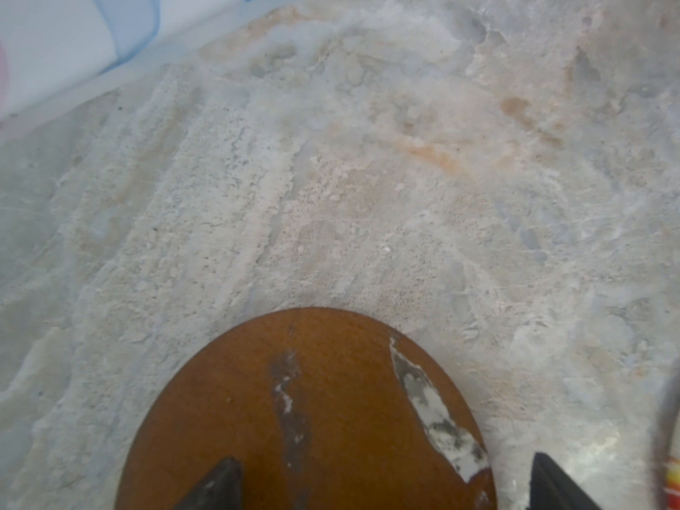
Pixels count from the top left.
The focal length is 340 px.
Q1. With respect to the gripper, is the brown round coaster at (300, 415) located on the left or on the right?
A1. left

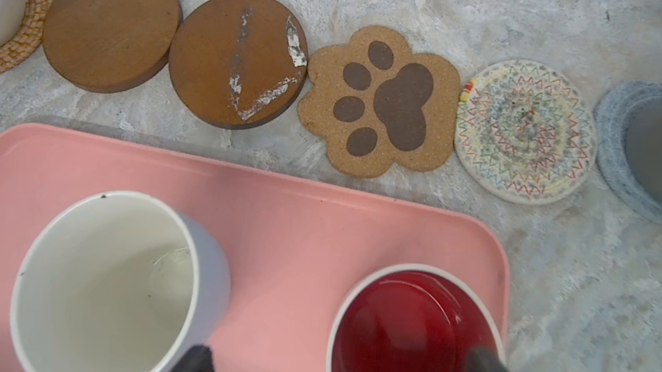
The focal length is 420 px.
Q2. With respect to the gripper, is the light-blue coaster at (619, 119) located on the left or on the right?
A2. right

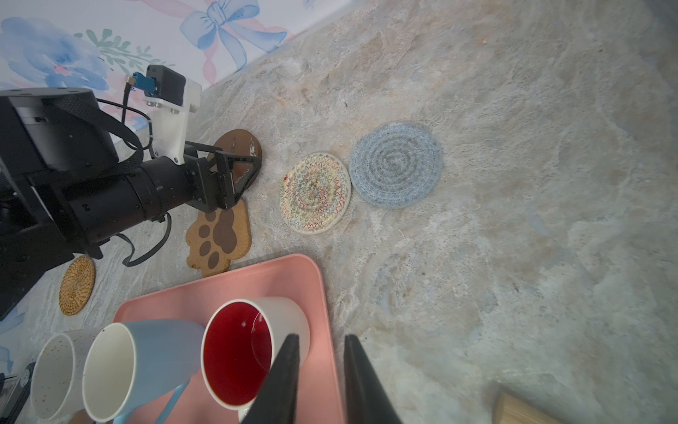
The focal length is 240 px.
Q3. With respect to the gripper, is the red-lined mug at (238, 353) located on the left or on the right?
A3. left

